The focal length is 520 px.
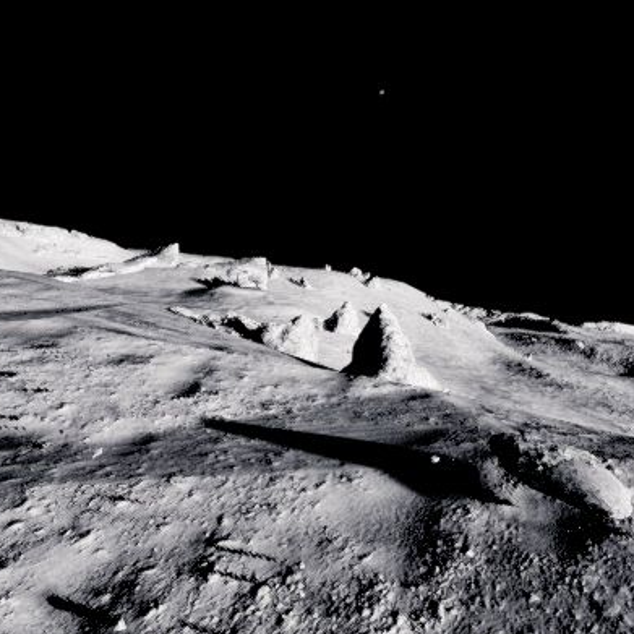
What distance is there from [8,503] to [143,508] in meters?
0.97

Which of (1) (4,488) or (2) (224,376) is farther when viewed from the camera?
(2) (224,376)

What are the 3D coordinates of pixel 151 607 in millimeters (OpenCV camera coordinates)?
(-944, 1696, 3242)

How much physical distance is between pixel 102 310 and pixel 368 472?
26.3 ft

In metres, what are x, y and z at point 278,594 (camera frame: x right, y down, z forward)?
(-0.22, 1.70, 3.32)

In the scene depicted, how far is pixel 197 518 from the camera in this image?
3957mm

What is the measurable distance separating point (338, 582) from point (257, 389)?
4053 mm

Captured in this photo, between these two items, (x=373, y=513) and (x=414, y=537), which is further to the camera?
(x=373, y=513)

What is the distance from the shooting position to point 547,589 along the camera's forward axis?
3.25 meters

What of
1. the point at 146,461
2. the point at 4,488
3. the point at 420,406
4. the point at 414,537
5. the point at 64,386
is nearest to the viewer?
the point at 414,537

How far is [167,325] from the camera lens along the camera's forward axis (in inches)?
470

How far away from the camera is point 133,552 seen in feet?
12.0

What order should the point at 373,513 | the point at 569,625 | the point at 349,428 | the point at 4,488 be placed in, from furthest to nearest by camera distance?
the point at 349,428 > the point at 4,488 > the point at 373,513 > the point at 569,625

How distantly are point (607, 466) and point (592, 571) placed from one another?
5.20 ft

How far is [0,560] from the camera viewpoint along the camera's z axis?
11.8 ft

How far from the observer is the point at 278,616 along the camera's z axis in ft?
10.4

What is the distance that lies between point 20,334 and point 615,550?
7272 millimetres

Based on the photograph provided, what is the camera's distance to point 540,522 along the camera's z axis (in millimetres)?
3874

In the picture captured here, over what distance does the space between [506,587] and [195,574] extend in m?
1.98

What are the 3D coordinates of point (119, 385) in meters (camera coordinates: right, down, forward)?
(-2.36, 0.82, 6.64)

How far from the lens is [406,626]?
309cm

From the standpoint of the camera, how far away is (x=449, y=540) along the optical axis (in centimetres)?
373

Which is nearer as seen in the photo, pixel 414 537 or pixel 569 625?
pixel 569 625
